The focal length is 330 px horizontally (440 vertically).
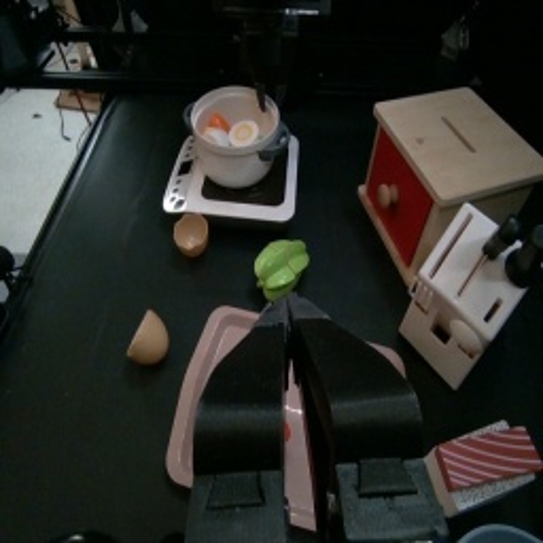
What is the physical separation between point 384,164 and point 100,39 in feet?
1.994

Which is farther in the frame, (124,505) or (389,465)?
(124,505)

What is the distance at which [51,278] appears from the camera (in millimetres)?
400

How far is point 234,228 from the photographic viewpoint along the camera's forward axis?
0.448 metres

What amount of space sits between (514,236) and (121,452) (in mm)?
343

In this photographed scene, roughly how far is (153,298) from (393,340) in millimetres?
276

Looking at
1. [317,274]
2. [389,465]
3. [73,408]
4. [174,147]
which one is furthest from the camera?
[174,147]

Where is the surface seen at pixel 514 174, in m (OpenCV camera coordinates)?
(0.254, -0.075, 0.347)

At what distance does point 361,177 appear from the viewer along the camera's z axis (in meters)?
0.523

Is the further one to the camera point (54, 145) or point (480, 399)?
point (54, 145)

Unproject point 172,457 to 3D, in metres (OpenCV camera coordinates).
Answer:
(-0.089, 0.124, 0.293)

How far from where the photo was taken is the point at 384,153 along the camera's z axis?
0.414 m

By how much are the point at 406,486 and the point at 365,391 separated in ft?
0.055

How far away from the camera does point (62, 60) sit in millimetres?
654

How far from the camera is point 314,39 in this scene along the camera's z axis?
70.8cm

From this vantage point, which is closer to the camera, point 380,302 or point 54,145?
point 380,302

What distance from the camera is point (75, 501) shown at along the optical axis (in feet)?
0.913

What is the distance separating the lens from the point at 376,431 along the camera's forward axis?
7.2cm

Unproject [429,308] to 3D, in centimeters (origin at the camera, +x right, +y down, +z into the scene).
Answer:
(14.6, 2.7, 30.9)

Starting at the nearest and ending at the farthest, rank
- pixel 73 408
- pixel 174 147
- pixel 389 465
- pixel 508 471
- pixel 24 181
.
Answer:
1. pixel 389 465
2. pixel 508 471
3. pixel 73 408
4. pixel 174 147
5. pixel 24 181

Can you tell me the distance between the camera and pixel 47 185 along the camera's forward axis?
1554 millimetres

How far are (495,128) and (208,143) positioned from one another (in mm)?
346

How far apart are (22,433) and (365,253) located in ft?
1.305
